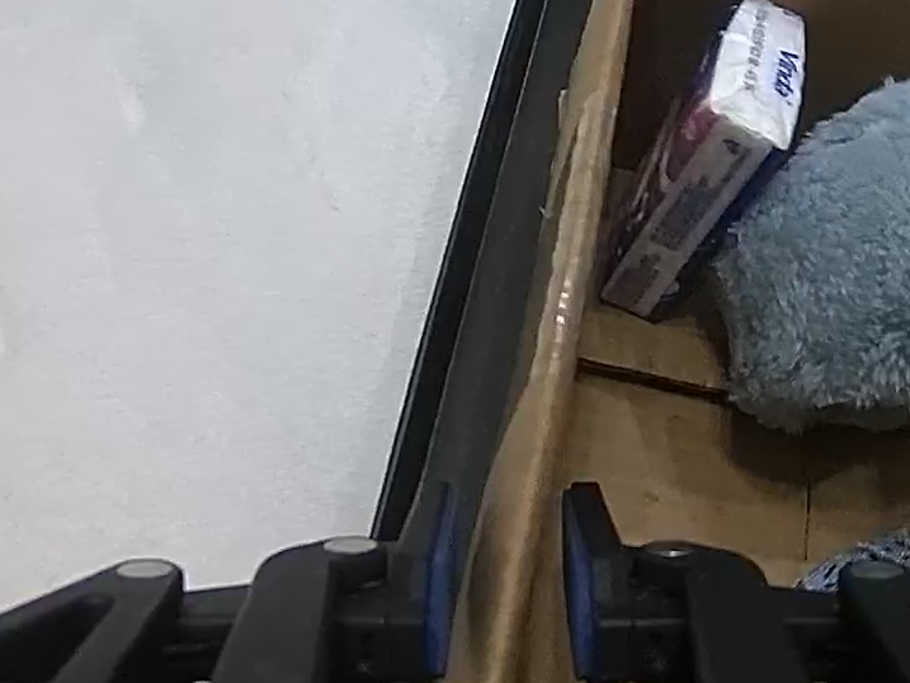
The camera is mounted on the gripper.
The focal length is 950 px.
If the Vinda tissue pack is struck on the side facing away from the fluffy blue plush, which way does it get knocked from the camera's view, left or right?

Right

If this photo were flipped vertically, which side of the Vinda tissue pack would the fluffy blue plush appear on, right or left?

Right

